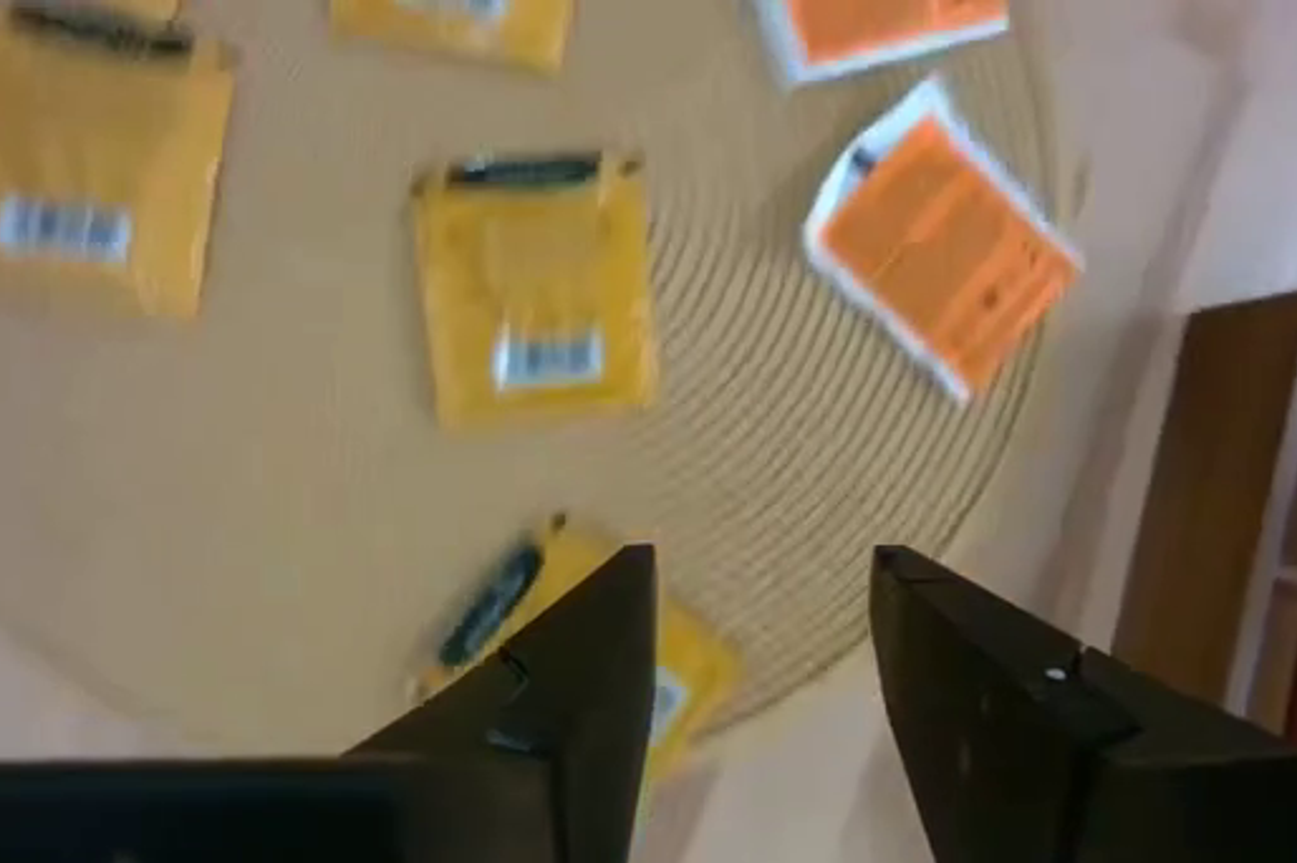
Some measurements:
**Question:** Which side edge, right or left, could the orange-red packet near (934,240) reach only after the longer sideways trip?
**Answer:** left

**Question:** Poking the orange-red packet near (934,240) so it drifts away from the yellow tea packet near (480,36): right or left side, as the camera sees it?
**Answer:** left

